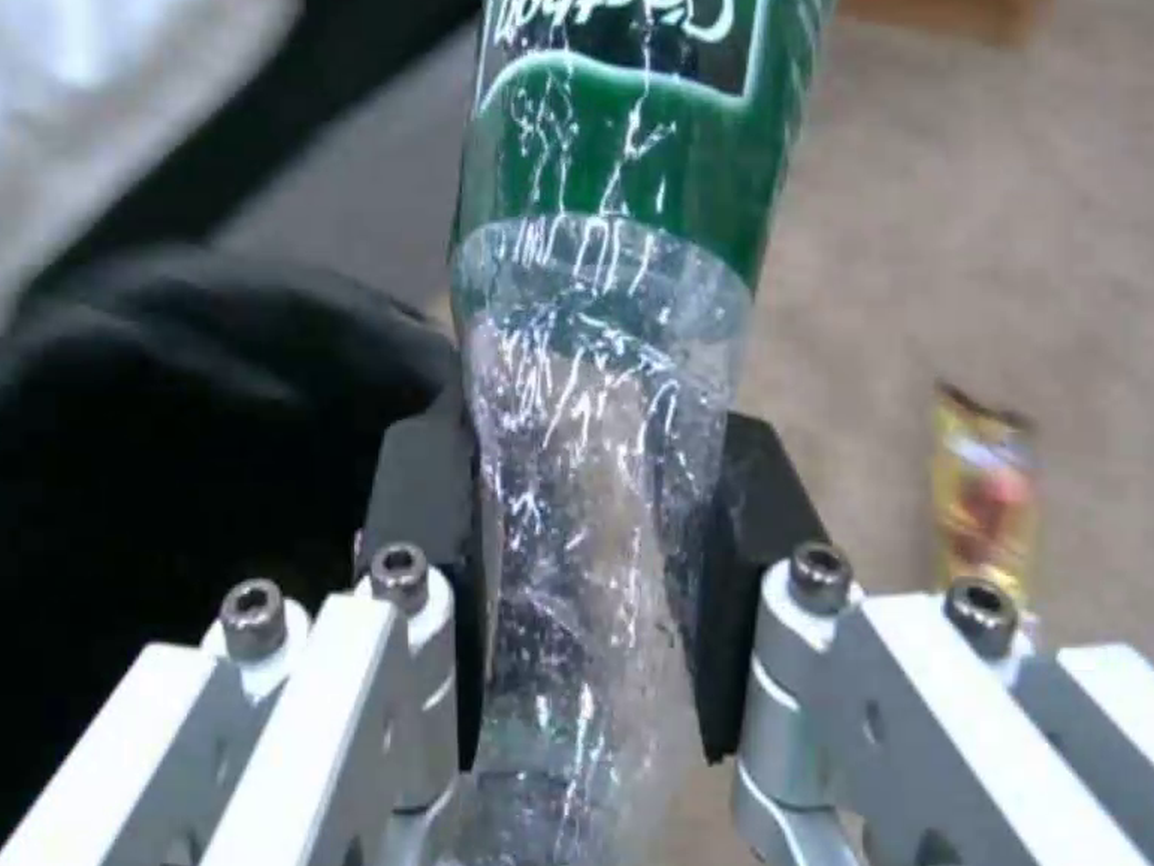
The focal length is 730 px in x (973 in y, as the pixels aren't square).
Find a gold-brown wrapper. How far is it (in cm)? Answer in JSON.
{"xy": [984, 470], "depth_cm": 60.2}
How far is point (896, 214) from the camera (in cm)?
79.8
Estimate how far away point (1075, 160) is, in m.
0.793
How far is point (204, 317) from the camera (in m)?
0.276
